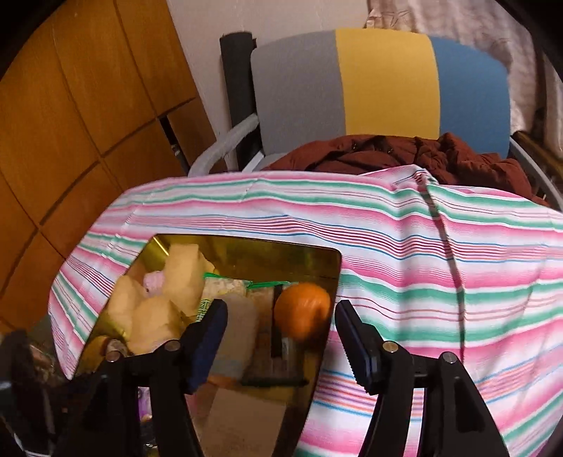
Operator: Straight-line distance, the spot at pixel (339, 229) to the orange seen at (303, 313), in meters? Tell me briefly. Write none for anything that's not in the picture.
Robot: Around 0.150 m.
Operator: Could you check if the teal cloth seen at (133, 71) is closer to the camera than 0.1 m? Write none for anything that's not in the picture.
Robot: none
Operator: From where this photo was taken, how far away is the spot at pixel (345, 82), in meters? Answer in a sentence.
Robot: The depth is 0.592 m.
Operator: I want to know how far the striped cloth seen at (422, 246) is from the camera. [meters] Tell me briefly. Write none for anything that's not in the picture.
Robot: Estimated at 0.221 m.
